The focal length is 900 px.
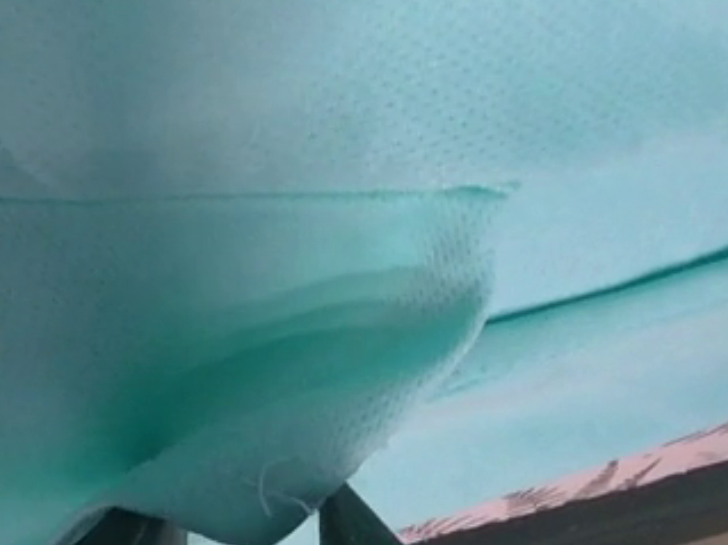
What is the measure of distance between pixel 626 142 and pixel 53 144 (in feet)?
0.262

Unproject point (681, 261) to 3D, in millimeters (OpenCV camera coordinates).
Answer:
(60, -2, 180)

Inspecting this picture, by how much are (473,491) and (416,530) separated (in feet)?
0.191

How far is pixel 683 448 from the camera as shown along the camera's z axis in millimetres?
302

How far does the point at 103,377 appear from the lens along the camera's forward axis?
0.135m

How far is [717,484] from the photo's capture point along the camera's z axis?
35.7 cm

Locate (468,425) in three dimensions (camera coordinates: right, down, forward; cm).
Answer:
(2.3, 3.5, 20.4)

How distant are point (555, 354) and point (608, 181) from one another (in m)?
0.048

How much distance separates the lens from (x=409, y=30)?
0.101m

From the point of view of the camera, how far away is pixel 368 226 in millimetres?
128

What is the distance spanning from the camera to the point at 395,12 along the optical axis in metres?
0.098

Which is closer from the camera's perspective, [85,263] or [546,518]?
[85,263]

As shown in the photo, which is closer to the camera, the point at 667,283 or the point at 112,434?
the point at 112,434

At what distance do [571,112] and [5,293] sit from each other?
0.254 ft

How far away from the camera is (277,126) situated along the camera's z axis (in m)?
0.107

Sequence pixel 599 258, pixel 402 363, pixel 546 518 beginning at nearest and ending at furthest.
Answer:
pixel 402 363, pixel 599 258, pixel 546 518

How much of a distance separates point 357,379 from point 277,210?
0.104ft

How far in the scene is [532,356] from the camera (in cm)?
18.3

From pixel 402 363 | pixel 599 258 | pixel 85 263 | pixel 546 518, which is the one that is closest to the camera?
pixel 85 263

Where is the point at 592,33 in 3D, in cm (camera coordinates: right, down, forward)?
(2.6, -2.7, 11.1)

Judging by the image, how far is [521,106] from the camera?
116 millimetres

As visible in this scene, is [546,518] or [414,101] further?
[546,518]

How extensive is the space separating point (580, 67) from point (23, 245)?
7.1 centimetres
